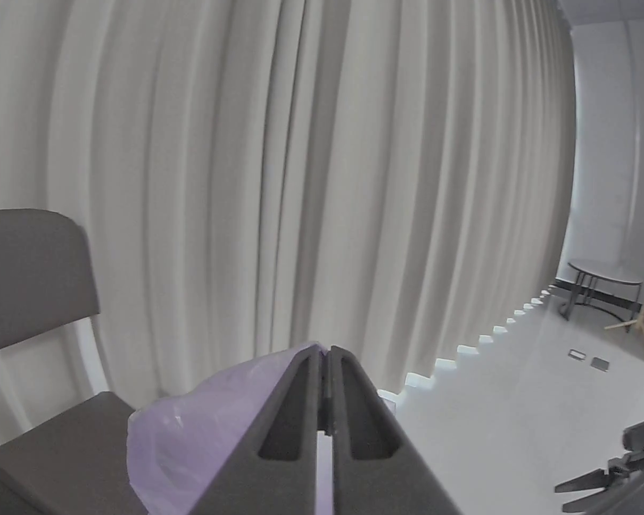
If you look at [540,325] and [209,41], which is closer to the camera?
[209,41]

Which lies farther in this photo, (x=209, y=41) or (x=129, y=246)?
(x=129, y=246)

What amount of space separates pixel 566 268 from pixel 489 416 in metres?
2.109

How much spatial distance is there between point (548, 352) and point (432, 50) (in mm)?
1748

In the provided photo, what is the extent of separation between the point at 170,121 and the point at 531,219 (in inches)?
72.78

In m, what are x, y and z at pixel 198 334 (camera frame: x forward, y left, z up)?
(0.631, 0.294, -0.193)

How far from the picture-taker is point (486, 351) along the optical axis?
4.791 ft

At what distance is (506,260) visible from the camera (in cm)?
133.8

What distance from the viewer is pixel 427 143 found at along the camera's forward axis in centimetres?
80.2

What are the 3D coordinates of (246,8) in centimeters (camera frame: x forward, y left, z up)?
(44.2, 17.0, 54.5)

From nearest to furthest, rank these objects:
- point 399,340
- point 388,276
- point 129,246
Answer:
point 129,246 < point 388,276 < point 399,340

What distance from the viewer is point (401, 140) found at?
0.729m

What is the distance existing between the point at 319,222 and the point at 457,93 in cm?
68.0

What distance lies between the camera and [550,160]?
1.438m

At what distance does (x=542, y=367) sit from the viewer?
1.245 metres

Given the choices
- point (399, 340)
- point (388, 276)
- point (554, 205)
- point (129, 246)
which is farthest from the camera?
point (554, 205)

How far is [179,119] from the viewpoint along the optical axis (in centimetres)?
44.1

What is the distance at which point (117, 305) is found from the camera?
520mm

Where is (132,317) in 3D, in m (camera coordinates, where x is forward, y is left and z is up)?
(0.568, 0.436, -0.155)

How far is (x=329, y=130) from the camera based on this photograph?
25.33 inches

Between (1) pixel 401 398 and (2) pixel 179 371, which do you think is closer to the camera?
(2) pixel 179 371

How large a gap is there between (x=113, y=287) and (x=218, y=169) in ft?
1.128

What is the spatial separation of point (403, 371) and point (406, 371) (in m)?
0.017
